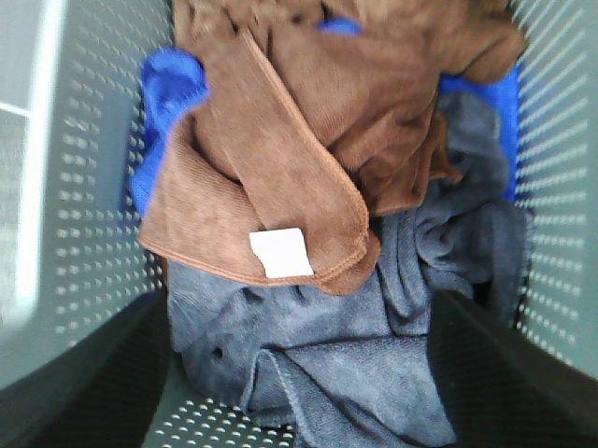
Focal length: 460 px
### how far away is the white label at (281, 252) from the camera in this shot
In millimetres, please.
245 millimetres.

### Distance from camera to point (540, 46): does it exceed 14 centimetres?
Yes.

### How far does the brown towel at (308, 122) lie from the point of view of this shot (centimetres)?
23.9 centimetres.

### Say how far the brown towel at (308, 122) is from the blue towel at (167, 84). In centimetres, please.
12.9 centimetres.

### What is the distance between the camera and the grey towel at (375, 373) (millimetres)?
256 millimetres.

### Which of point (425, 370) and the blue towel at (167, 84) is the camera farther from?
The blue towel at (167, 84).

